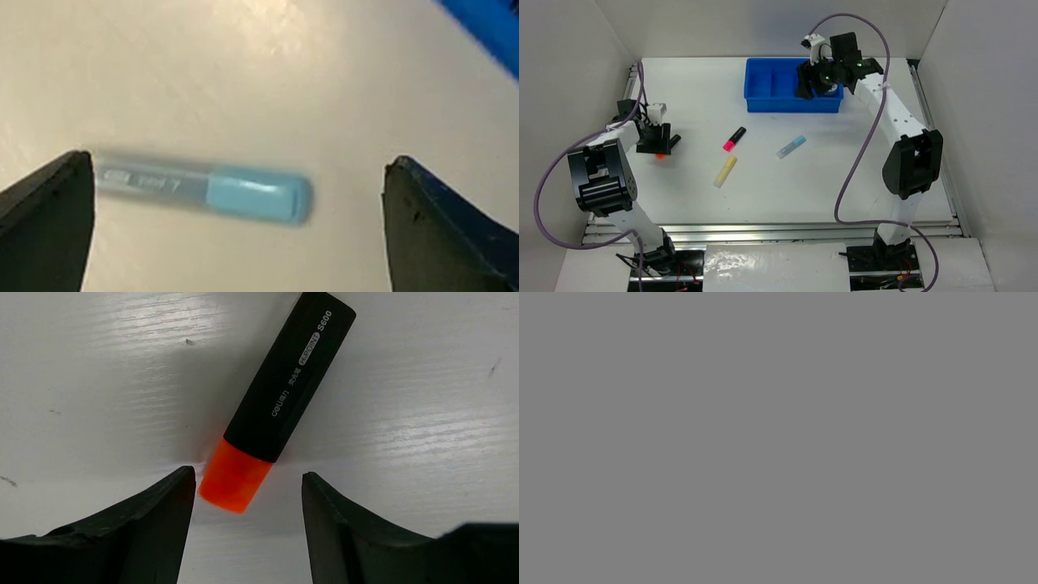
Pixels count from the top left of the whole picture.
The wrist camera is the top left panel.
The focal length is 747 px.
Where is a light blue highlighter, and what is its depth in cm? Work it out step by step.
Pixel: (205, 188)
Endpoints: (199, 209), (206, 163)
Apparent size = √((206 - 199)² + (209 - 163)²) = 47 px
True size ≈ 2.3 cm
Depth = focal length × true size / apparent size = 747 × 2.3 / 47 = 36.6 cm
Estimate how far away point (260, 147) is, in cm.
35.7
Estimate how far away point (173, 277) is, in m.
0.36
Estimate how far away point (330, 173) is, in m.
0.35
